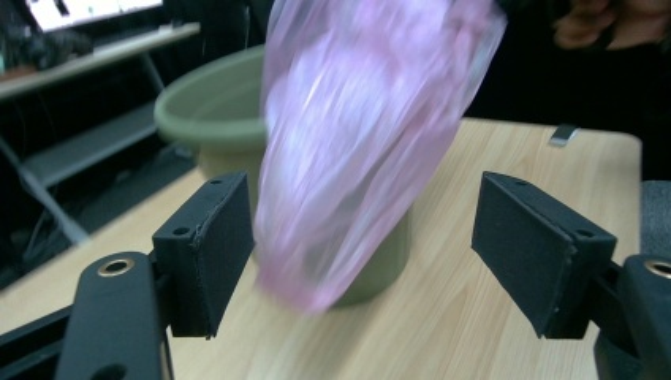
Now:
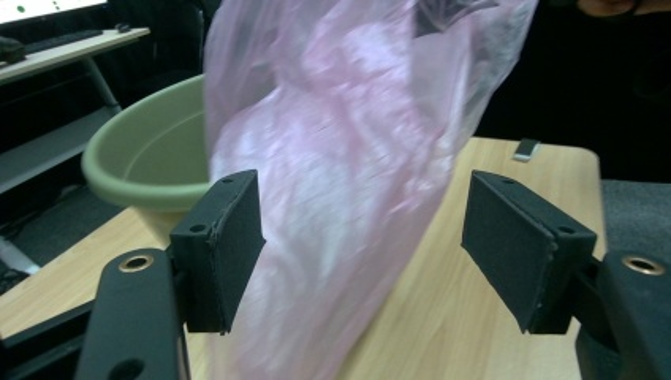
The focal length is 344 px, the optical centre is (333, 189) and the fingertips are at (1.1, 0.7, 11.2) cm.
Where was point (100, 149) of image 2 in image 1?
[167, 107]
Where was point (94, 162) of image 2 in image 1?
[164, 113]
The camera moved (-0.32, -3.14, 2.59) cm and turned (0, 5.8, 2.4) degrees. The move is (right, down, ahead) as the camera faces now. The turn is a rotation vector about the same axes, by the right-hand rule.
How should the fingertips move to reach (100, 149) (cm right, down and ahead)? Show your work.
Match in image 1: (167, 107)
Lens distortion: small
Without the rotation = (167, 107) rotated by (0, -5.8, -2.4) degrees = (118, 110)
Disparity in y = 110 - 149 = -39 px
Pixels from centre = 110 - 189 = -79 px
Depth = (focal length · move down - pixels from centre · move ahead) / disparity = (344 · (-3.14) - (-79) · 2.59) / (-39) = (-1080.16 - (-204.61)) / (-39) = -875.55 / (-39) = 22.4 cm
Right of the camera ≈ -15.4 cm
Down from the camera ≈ -2.6 cm
From the fingertips = (right, down, depth) - fingertips = (-15.4, -2.6, 22.4) - (1.1, 0.7, 11.2) = (-16.5, -3.3, 11.2) cm
Between the fingers? no
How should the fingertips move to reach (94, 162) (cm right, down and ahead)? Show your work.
Match in image 1: (164, 113)
Lens distortion: small
Without the rotation = (164, 113) rotated by (0, -5.8, -2.4) degrees = (115, 117)
Disparity in y = 117 - 162 = -45 px
Pixels from centre = 117 - 189 = -72 px
Depth = (focal length · move down - pixels from centre · move ahead) / disparity = (344 · (-3.14) - (-72) · 2.59) / (-45) = (-1080.16 - (-186.48)) / (-45) = -893.68 / (-45) = 19.9 cm
Right of the camera ≈ -14.0 cm
Down from the camera ≈ -1.6 cm
From the fingertips = (right, down, depth) - fingertips = (-14.0, -1.6, 19.9) - (1.1, 0.7, 11.2) = (-15.1, -2.3, 8.7) cm
Between the fingers? no
